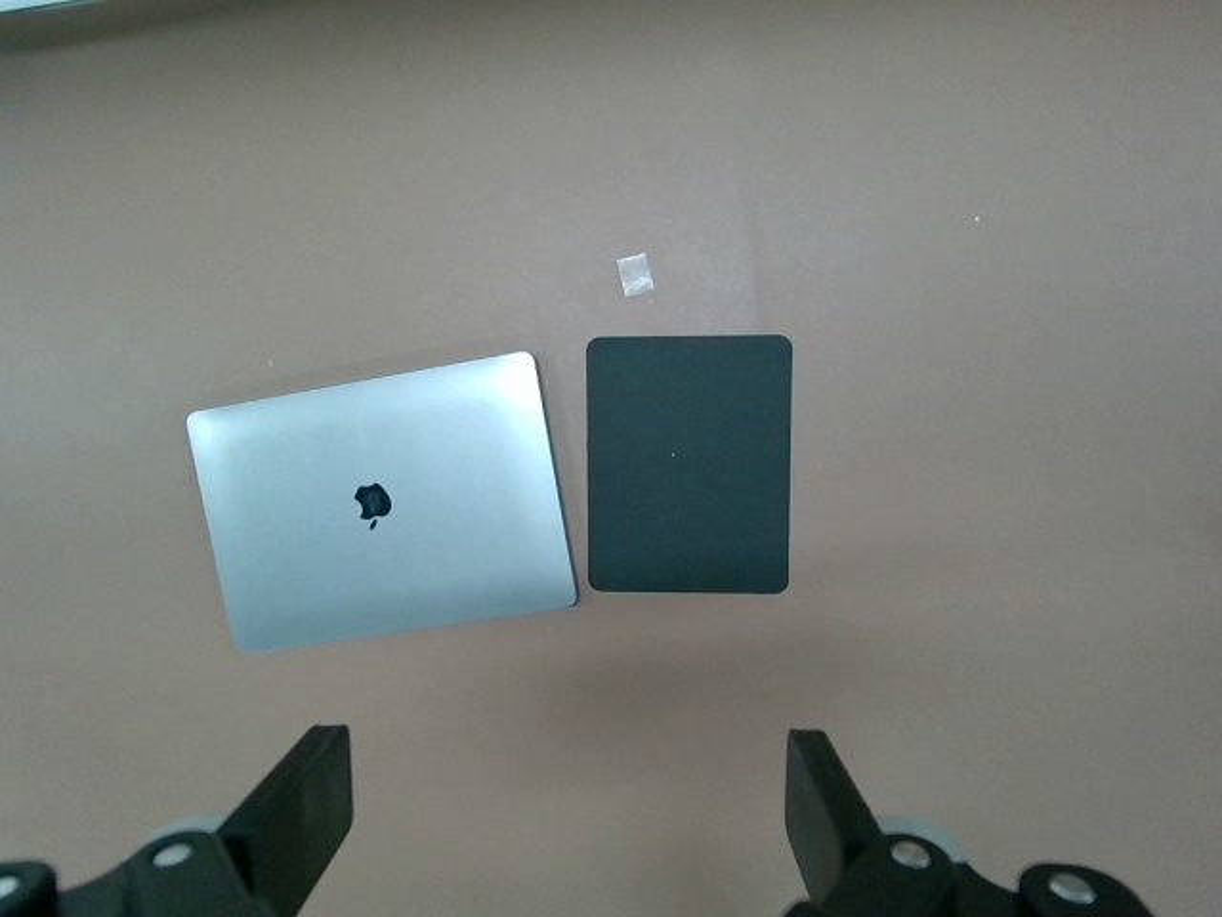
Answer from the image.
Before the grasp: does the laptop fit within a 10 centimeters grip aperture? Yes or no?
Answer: no
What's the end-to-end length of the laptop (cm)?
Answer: The maximum extent of the laptop is roughly 30.3 centimeters.
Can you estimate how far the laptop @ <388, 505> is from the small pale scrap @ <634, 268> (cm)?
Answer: distance from the small pale scrap @ <634, 268> to the laptop @ <388, 505> is roughly 27.7 centimeters
